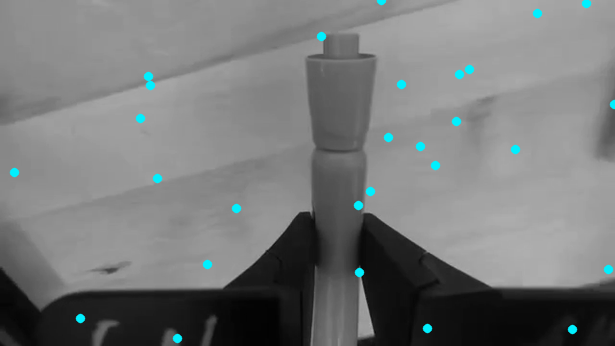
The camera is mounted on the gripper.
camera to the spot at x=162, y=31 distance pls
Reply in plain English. The spot at x=162, y=31 sits 132 millimeters from the camera.
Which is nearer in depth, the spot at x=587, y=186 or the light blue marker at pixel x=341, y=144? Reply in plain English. Of the light blue marker at pixel x=341, y=144 and the spot at x=587, y=186, the one nearer the lens is the light blue marker at pixel x=341, y=144.
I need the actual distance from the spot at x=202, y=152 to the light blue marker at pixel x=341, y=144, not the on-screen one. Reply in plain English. From the spot at x=202, y=152 to the light blue marker at pixel x=341, y=144 it is 96 millimeters.
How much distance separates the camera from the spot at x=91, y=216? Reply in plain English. Along the camera's viewing axis, the spot at x=91, y=216 is 167 millimeters out.
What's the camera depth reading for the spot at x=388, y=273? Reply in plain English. The spot at x=388, y=273 has a depth from the camera of 72 millimeters.
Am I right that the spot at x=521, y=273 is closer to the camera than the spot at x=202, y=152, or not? No.
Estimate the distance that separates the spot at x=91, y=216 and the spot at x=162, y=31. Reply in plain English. The Euclidean distance from the spot at x=91, y=216 to the spot at x=162, y=31 measures 106 millimeters.
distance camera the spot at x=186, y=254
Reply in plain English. Seen from the camera, the spot at x=186, y=254 lies at a depth of 182 millimeters.
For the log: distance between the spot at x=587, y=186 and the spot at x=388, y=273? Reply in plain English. In the real scene, the spot at x=587, y=186 and the spot at x=388, y=273 are separated by 181 millimeters, point to point.
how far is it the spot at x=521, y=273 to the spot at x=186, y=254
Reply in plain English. The 3D distance between the spot at x=521, y=273 and the spot at x=186, y=254 comes to 217 millimeters.
